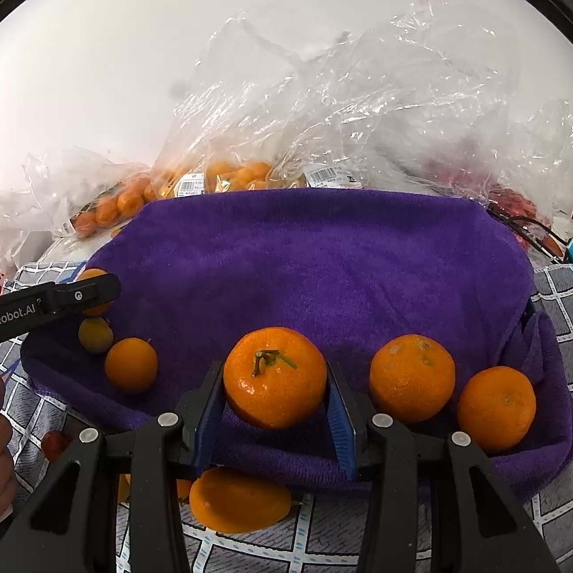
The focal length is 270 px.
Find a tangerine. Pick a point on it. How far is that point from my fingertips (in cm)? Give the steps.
Where the fingertips would meet: at (277, 374), depth ≈ 12.9 cm
Tangerine: at (275, 378), depth ≈ 9.6 cm
Forward = object depth - fingertip depth = 9.6 - 12.9 = -3.3 cm
Right of the fingertips ≈ -0.1 cm
Down from the fingertips ≈ -0.8 cm
Straight-line distance = √(forward² + right² + down²) = √((-3.3)² + (-0.1)² + (-0.8)²) = 3.4 cm
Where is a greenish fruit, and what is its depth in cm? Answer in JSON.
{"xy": [95, 334], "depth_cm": 15.9}
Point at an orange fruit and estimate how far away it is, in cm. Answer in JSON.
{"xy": [238, 500], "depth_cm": 8.1}
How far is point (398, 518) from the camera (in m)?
0.040
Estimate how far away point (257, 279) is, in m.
0.196
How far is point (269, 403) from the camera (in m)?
0.093
